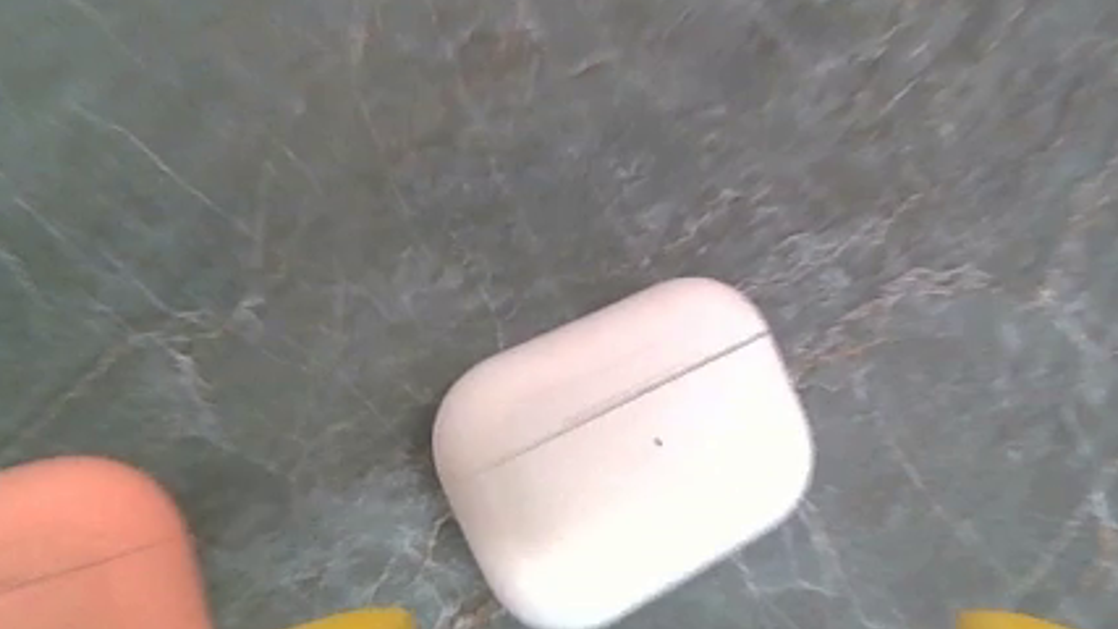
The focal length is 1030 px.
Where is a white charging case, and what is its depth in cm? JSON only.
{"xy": [624, 446], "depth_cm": 15.6}
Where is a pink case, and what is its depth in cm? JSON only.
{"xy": [6, 580], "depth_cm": 12.3}
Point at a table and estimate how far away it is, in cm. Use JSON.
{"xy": [1106, 43], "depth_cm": 24.8}
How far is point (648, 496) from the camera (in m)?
0.16
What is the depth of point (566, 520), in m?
0.15
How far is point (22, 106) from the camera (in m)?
0.15
